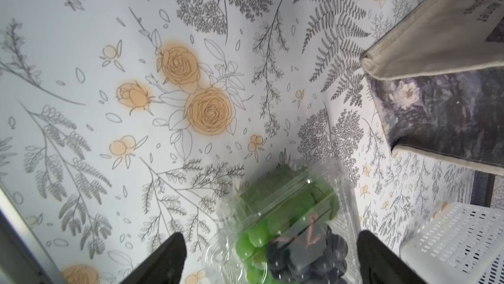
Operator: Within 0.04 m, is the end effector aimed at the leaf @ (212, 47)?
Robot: no
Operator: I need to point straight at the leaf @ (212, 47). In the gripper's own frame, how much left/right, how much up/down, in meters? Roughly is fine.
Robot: left by 0.05 m; up by 0.07 m
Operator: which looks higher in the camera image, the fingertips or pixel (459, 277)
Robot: the fingertips
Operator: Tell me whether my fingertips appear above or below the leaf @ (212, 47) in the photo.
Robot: below
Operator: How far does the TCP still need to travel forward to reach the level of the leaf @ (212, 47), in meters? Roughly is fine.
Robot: 0.11 m
